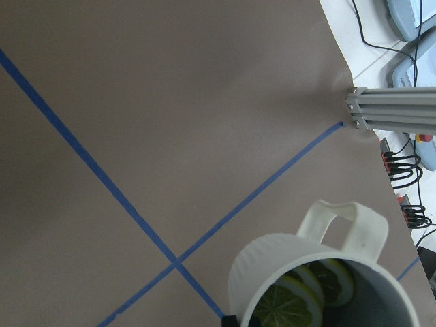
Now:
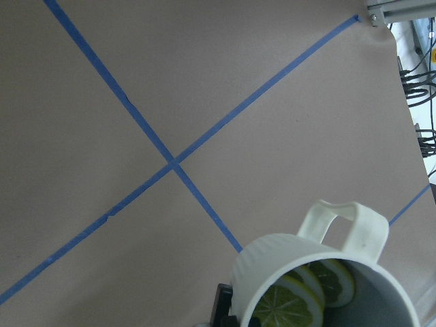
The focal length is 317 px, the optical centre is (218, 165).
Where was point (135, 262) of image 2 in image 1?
out of view
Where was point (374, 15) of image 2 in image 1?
[357, 121]
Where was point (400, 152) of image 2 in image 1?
[388, 233]
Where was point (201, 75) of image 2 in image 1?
[202, 186]
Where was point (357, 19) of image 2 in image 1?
[342, 125]
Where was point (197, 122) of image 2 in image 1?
[198, 225]
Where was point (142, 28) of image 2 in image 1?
[152, 153]
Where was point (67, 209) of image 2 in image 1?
[80, 311]
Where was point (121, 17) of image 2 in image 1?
[134, 146]
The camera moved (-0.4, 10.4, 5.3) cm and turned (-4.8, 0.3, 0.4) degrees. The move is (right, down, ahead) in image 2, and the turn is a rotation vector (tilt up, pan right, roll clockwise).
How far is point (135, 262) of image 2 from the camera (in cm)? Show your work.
In image 1: out of view, so can't triangulate
Estimated depth ≈ 42.2 cm
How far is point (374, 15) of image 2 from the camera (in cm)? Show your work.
In image 1: (357, 121)
Lens distortion: small
With the camera's turn undone = (357, 121) rotated by (4.8, -0.3, -0.4) degrees = (357, 93)
Disparity in y = 93 − 15 = 78 px
Pixels from centre = 93 − 165 = -72 px
Depth = (focal length × move down − pixels from centre × move ahead) / disparity = (317 × 10.4 − (-72) × 5.3) / 78 = (3296.8 − (-381.6)) / 78 = 3678.4 / 78 = 47.2 cm
